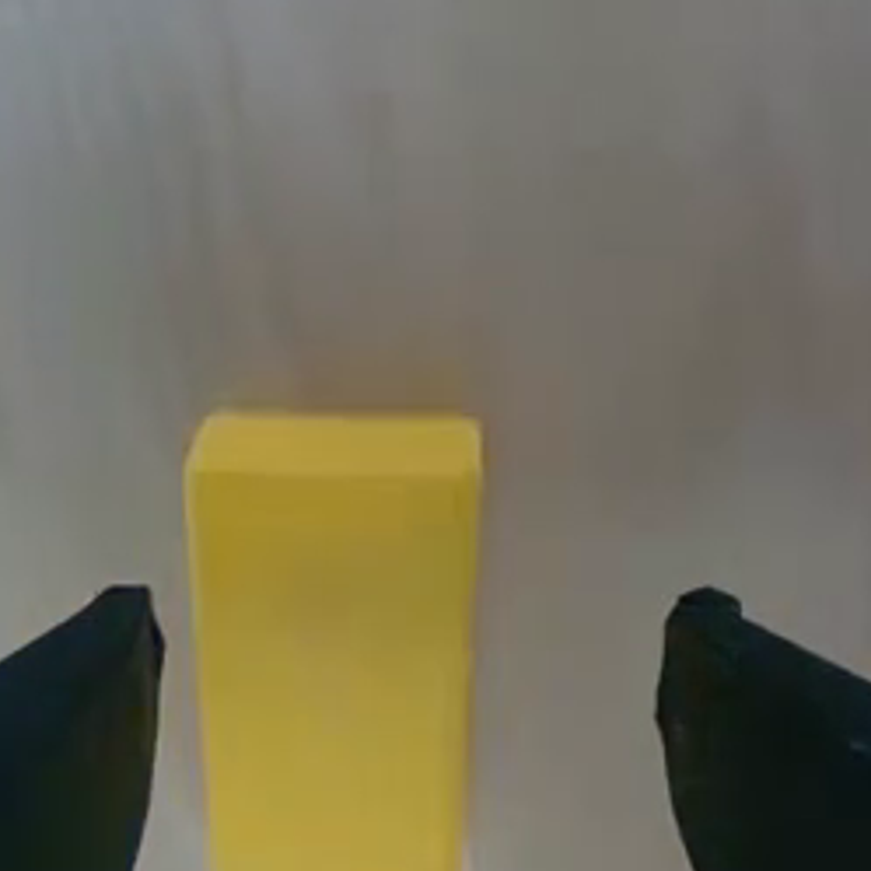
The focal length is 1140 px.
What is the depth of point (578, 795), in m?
0.137
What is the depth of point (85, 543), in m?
0.133
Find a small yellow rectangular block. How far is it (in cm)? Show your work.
Pixel: (334, 662)
Edges: (197, 670), (470, 675)
Apparent span = sqrt((470 - 197)^2 + (675 - 670)^2) = 273 px
True span ≈ 2.8 cm
Depth = focal length * true span / apparent span = 1140 * 2.8 / 273 = 11.7 cm
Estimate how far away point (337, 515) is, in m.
0.108
